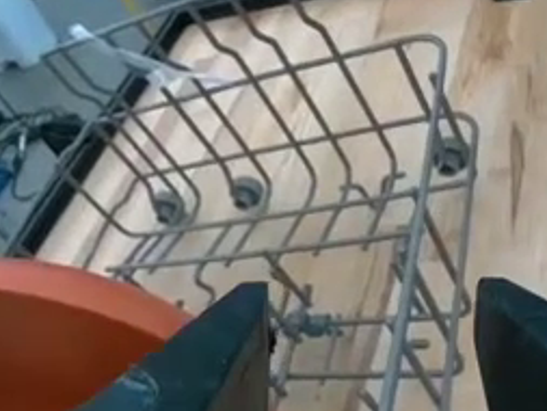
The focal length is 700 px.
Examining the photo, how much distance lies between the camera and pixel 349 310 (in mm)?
452

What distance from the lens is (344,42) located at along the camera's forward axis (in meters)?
0.67

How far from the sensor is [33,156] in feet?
8.36

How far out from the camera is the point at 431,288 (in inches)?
17.15

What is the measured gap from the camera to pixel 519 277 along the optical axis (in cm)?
41.2

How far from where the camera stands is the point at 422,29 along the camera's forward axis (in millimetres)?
629

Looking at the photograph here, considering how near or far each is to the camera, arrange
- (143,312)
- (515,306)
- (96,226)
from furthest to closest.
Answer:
(96,226)
(143,312)
(515,306)

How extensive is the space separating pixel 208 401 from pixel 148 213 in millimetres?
559

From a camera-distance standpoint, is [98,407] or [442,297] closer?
[98,407]

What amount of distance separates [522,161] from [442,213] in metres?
0.07

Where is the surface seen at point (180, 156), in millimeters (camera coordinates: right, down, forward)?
(-85, -45, 658)

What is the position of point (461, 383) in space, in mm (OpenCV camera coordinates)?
(104, 99, 384)

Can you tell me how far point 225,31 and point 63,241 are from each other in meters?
0.30

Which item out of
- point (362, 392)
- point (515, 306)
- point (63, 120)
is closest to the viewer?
point (515, 306)

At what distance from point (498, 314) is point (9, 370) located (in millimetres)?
267

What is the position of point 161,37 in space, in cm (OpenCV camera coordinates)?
(-12.8, -19.2, 80.8)

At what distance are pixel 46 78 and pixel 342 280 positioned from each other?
2.72 metres

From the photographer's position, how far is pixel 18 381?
12.53 inches

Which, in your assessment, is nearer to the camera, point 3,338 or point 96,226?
point 3,338

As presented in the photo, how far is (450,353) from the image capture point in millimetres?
384

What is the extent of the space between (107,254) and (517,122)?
1.153 ft

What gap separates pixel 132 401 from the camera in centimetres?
6.7

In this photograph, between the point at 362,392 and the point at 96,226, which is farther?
the point at 96,226
